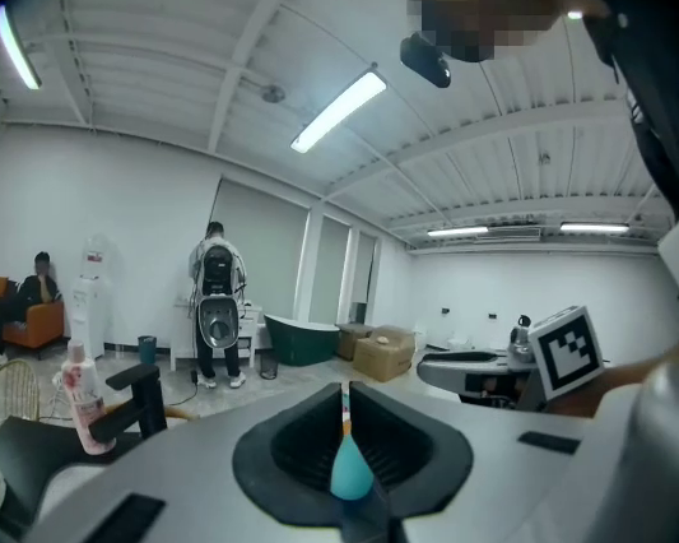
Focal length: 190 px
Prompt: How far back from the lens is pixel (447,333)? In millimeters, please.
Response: 4036 mm

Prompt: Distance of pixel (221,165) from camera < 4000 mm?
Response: yes

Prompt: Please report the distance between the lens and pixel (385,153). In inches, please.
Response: 84.4 in

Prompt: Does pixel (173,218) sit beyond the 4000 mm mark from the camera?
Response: no

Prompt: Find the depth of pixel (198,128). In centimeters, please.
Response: 177.3 cm

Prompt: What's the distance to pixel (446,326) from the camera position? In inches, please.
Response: 161.2 in

